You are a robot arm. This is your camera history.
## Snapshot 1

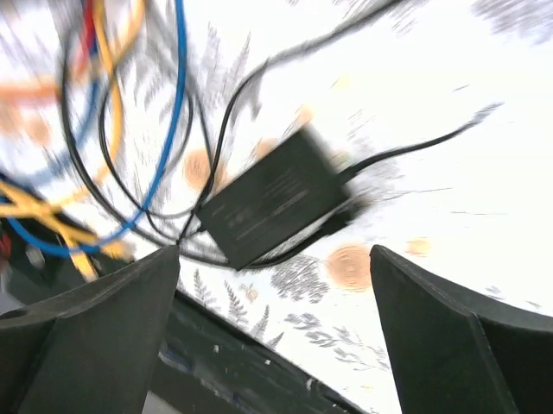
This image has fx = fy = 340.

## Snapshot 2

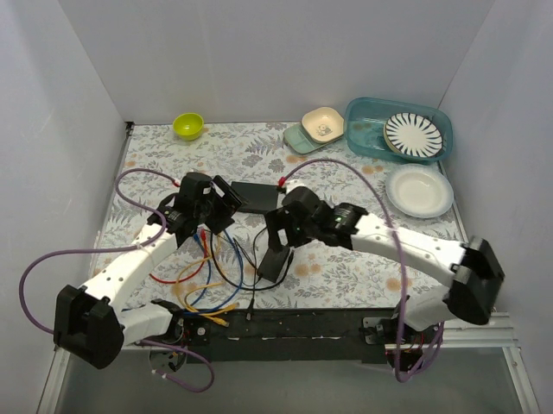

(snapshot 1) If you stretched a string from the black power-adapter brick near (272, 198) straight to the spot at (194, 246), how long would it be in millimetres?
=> 105
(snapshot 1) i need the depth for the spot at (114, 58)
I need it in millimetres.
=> 291
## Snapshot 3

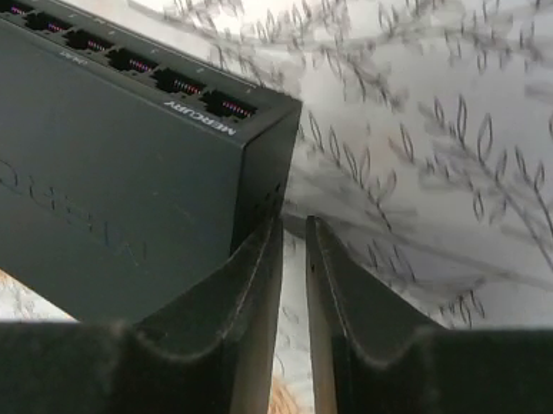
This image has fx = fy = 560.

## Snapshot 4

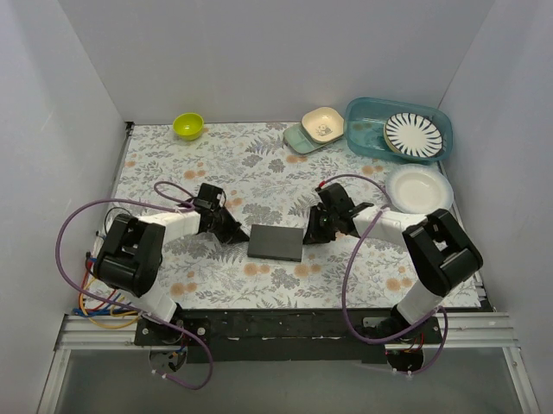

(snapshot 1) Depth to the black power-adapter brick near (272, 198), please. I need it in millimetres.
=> 245
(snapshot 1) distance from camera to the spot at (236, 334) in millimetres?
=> 319
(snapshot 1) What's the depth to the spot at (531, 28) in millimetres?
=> 212
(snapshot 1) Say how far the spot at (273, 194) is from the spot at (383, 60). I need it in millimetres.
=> 122
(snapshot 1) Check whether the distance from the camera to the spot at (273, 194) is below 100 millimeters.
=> No.
